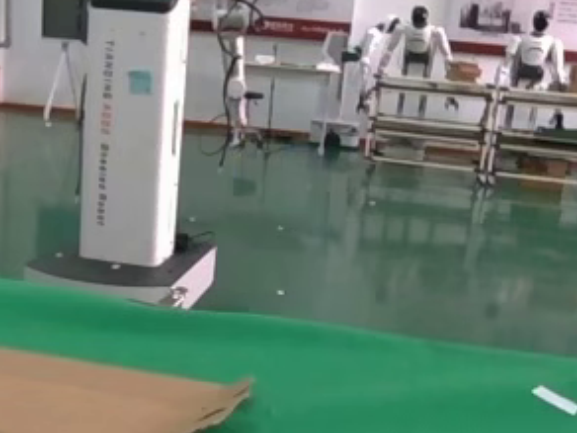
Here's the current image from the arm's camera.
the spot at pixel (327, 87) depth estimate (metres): 6.51
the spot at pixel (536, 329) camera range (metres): 3.17
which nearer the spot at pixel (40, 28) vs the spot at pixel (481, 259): spot at pixel (481, 259)
